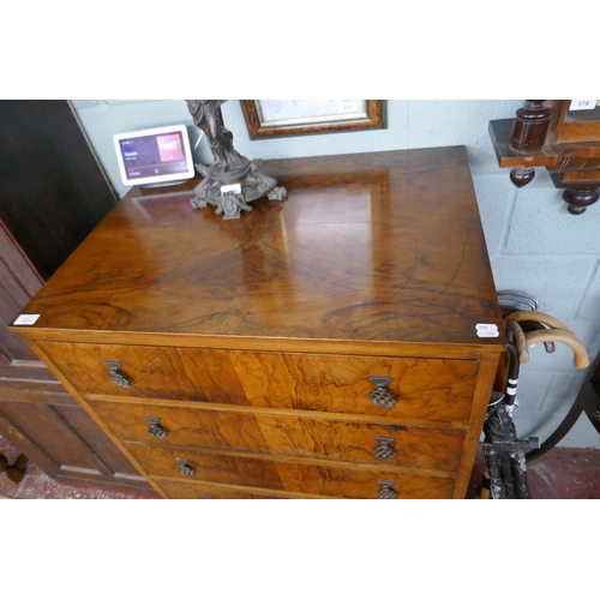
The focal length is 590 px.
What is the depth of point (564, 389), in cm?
152.6
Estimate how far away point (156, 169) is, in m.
1.205
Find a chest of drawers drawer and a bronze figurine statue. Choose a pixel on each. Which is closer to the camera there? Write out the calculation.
Chest of drawers drawer: at (273, 378), depth ≈ 96.3 cm
Bronze figurine statue: at (227, 167), depth ≈ 108.2 cm
Comparison: 96.3 < 108.2
Closer to the camera: chest of drawers drawer
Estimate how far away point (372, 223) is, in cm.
102.1
